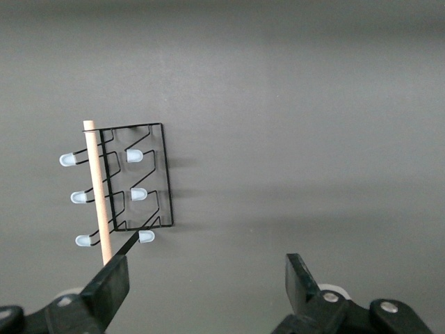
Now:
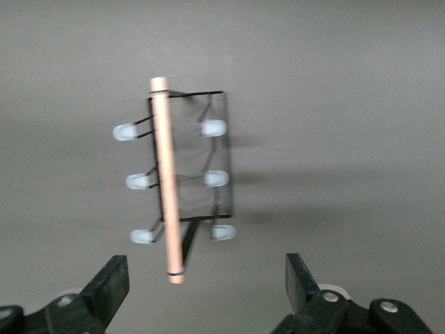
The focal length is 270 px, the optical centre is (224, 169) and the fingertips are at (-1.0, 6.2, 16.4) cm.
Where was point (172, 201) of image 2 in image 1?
[102, 212]
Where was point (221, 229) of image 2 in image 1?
[144, 234]
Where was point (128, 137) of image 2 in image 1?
[71, 163]
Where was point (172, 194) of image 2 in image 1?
[102, 206]
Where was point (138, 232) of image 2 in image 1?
[80, 237]
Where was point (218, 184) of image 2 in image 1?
[141, 198]
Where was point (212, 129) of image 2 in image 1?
[134, 156]
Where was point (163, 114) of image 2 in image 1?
[91, 147]
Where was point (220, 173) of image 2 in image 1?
[142, 190]
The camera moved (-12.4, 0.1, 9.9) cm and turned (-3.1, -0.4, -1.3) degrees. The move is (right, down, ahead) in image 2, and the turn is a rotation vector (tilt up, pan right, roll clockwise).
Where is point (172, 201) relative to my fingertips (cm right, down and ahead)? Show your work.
In image 1: (102, 212)
Lens distortion: small
Corrected for the turn = (102, 212) rotated by (3.1, 0.4, 1.3) degrees = (104, 194)
Shift in x = 104 - 172 = -68 px
Pixels from centre = 104 - 224 = -120 px
Depth = (focal length × move right - pixels from centre × move ahead) / shift = (270 × (-12.4) - (-120) × 9.9) / (-68) = (-3348 - (-1188)) / (-68) = -2160 / (-68) = 31.8 cm
Right of the camera = (x - centre x) × depth / focal length = (172 - 224) × 31.8 / 270 = -6.1 cm
Down from the camera = (y - centre y) × depth / focal length = (201 - 169) × 31.8 / 270 = 3.8 cm
From the fingertips = (right, down, depth) - fingertips = (-6.1, 3.8, 31.8) - (-1.0, 6.2, 16.4) = (-5.1, -2.4, 15.4) cm
Is that point where the fingertips would close? no
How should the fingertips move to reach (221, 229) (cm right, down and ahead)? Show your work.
In image 1: (144, 234)
Lens distortion: small
Corrected for the turn = (144, 234) rotated by (3.1, 0.4, 1.3) degrees = (146, 217)
Shift in x = 146 - 221 = -75 px
Pixels from centre = 146 - 224 = -78 px
Depth = (focal length × move right - pixels from centre × move ahead) / shift = (270 × (-12.4) - (-78) × 9.9) / (-75) = (-3348 - (-772.2)) / (-75) = -2575.8 / (-75) = 34.3 cm
Right of the camera = (x - centre x) × depth / focal length = (221 - 224) × 34.3 / 270 = -0.4 cm
Down from the camera = (y - centre y) × depth / focal length = (229 - 169) × 34.3 / 270 = 7.6 cm
From the fingertips = (right, down, depth) - fingertips = (-0.4, 7.6, 34.3) - (-1.0, 6.2, 16.4) = (0.6, 1.4, 17.9) cm
Is that point where the fingertips would close? no
